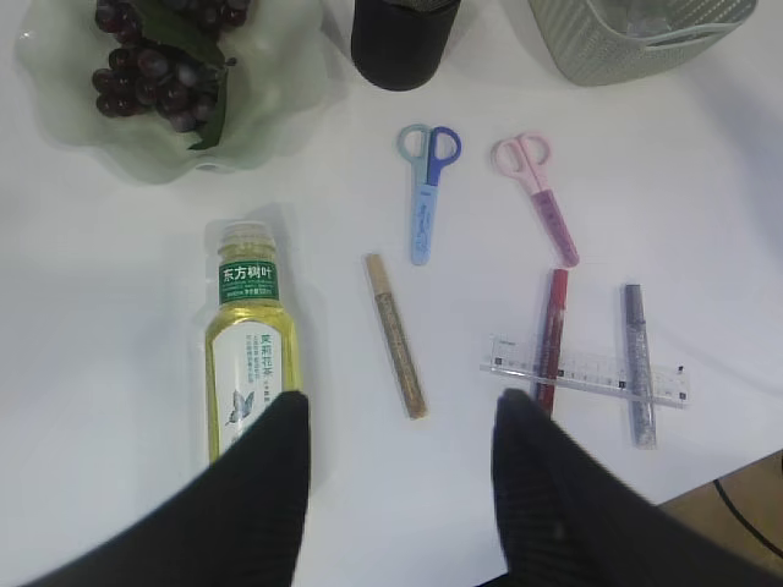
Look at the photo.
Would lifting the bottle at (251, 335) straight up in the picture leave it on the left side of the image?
yes
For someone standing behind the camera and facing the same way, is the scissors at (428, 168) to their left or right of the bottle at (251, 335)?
right
